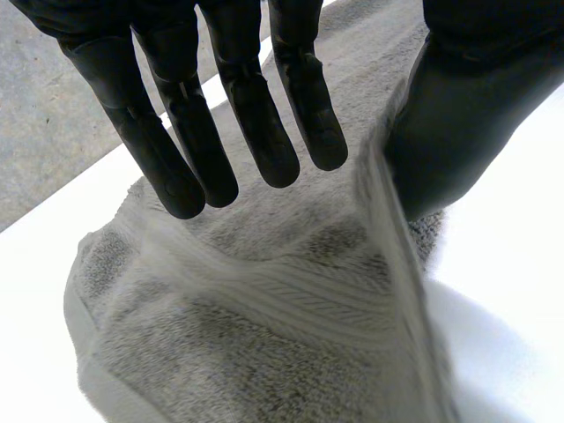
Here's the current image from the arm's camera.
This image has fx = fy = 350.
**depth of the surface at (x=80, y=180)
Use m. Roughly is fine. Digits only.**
0.59

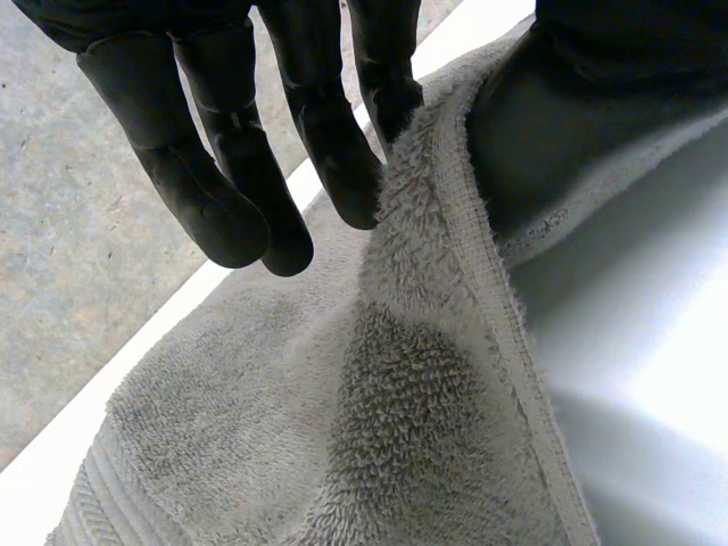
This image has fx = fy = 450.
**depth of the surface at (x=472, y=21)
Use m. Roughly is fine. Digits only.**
0.70

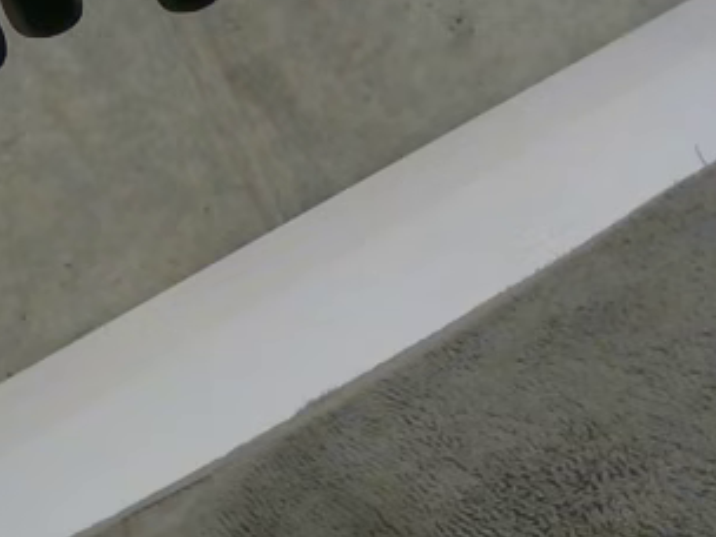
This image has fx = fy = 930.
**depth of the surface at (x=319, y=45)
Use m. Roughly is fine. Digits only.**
0.72

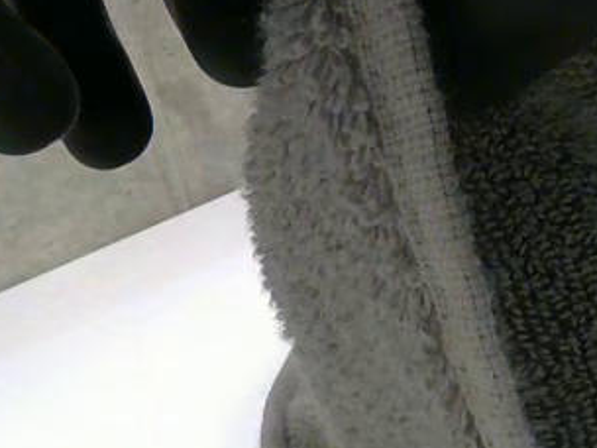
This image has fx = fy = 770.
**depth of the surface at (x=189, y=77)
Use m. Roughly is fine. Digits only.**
0.72

